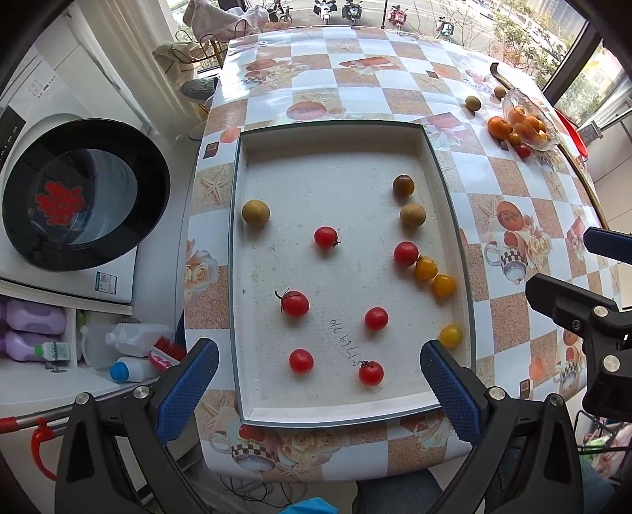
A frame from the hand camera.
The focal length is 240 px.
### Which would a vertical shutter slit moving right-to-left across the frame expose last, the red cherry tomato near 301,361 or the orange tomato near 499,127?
The red cherry tomato

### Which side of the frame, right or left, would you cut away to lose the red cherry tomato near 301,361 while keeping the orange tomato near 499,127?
Left

